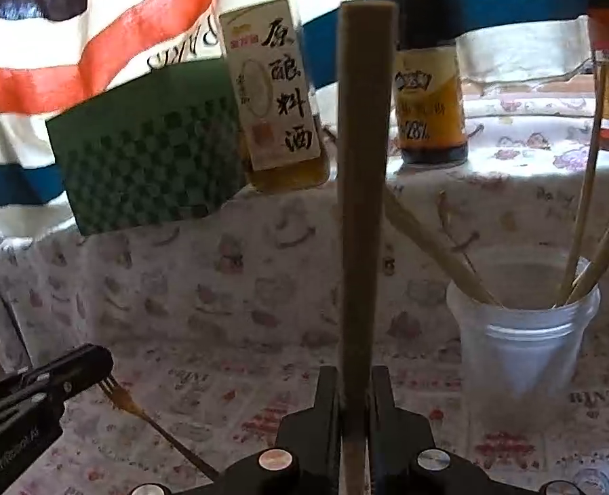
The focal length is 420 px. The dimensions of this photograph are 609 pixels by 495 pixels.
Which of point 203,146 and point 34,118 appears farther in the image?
point 34,118

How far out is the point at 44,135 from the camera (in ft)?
1.440

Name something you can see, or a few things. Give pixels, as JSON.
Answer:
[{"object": "single wooden chopstick", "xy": [363, 193]}, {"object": "clear plastic cup", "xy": [523, 335]}, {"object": "small gold fork", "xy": [150, 417]}]

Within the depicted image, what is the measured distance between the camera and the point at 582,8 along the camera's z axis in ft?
0.800

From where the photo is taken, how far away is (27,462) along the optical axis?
0.114m

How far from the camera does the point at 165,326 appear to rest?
1.452ft

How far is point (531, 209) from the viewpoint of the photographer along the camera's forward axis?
27.8 centimetres

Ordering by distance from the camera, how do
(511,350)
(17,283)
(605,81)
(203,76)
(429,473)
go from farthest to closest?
1. (17,283)
2. (203,76)
3. (605,81)
4. (511,350)
5. (429,473)

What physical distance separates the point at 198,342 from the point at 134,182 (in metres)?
0.184

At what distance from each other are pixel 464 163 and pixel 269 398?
0.255 m

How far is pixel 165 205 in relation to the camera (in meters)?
0.353

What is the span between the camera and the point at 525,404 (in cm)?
22.1

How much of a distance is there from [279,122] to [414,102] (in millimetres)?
110

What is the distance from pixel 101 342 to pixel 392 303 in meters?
0.374

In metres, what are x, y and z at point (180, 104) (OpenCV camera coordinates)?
(-0.101, -0.114, 0.311)

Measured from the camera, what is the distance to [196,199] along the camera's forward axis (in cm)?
34.2

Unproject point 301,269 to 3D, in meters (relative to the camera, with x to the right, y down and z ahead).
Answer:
(-0.003, 0.019, 0.359)

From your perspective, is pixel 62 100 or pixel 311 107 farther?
pixel 62 100
